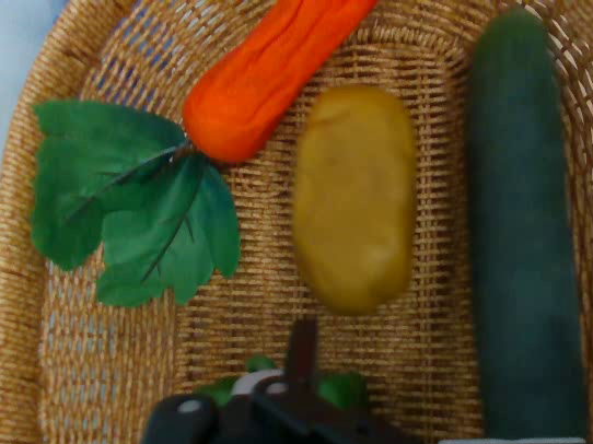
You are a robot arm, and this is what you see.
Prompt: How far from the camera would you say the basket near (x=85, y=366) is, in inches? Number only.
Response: 11.5

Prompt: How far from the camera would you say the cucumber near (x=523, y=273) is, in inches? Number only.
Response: 9.2

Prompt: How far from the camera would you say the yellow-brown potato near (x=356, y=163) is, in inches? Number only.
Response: 10.3

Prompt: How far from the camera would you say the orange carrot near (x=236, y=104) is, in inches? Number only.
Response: 11.2

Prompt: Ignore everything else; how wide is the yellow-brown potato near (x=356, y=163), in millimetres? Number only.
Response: 49

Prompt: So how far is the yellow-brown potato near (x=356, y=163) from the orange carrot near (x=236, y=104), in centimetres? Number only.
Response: 6.3

